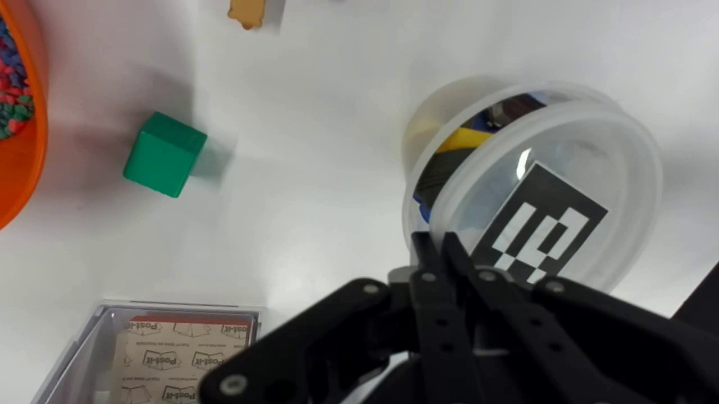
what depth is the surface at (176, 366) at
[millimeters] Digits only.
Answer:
279
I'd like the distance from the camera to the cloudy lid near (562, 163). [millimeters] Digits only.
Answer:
171
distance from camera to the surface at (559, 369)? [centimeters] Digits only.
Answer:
8.0
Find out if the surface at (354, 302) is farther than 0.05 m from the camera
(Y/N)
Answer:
Y
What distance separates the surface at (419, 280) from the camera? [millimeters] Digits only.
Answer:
127
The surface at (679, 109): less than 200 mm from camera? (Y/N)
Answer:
N
